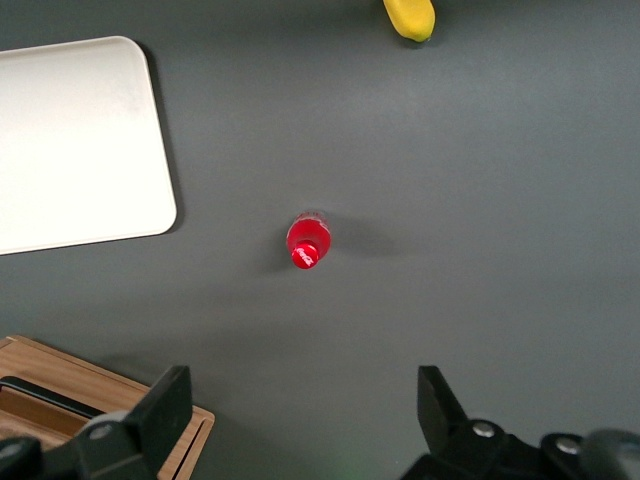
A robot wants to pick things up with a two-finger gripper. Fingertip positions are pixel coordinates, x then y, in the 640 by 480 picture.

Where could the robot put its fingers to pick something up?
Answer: [[284, 266], [328, 227]]

